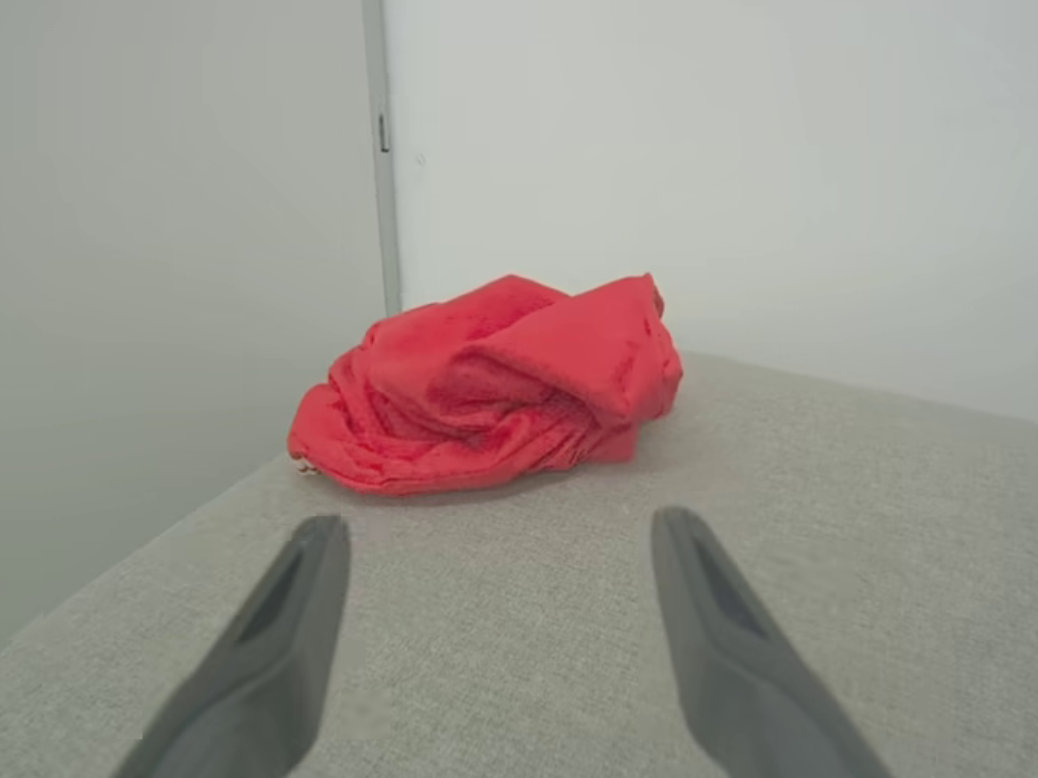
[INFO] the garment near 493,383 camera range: 35 centimeters
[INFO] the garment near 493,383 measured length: 20 centimeters
